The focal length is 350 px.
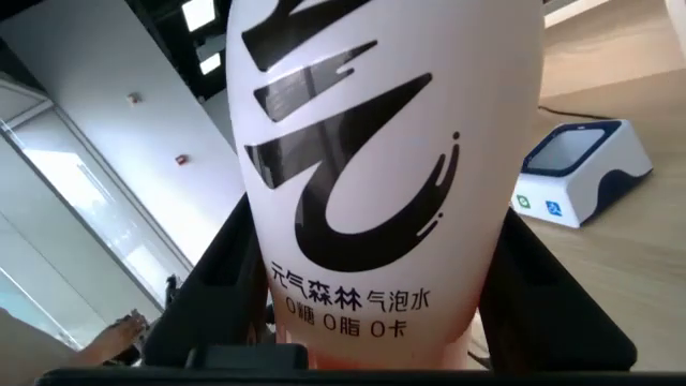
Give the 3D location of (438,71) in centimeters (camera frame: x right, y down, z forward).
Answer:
(1.5, -2.0, 5.6)

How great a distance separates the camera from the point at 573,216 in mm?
363

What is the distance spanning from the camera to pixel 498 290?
86 millimetres

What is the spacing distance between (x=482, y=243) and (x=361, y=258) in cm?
2.7

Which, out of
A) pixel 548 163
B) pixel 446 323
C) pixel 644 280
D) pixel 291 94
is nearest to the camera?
pixel 291 94

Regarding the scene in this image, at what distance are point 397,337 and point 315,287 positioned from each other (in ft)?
0.07

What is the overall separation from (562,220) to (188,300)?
406 millimetres

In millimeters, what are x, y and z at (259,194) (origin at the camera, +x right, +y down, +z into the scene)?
(-18, 0, 75)

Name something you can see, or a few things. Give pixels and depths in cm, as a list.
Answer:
- bottle [375,181]: 6.4 cm
- white barcode scanner [584,172]: 35.9 cm

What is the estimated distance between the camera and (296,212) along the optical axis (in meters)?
0.07

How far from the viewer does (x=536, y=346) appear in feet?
0.23

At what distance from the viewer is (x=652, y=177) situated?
1.244 feet

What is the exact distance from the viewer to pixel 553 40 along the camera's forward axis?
0.67 metres

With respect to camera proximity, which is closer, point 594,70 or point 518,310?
point 518,310

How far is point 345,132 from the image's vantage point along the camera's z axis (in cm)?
6.1

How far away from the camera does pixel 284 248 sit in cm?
7.7

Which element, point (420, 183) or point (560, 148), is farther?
point (560, 148)

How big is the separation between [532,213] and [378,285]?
410mm
